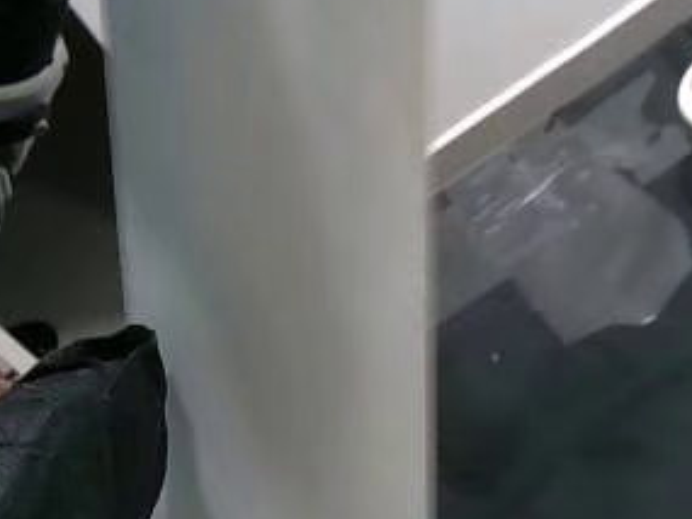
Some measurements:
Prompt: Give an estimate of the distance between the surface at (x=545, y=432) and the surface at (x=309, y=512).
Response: 19.9cm

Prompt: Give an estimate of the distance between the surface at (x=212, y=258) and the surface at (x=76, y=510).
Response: 3.6cm

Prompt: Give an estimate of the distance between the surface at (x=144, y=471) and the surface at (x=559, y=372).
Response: 24.1cm

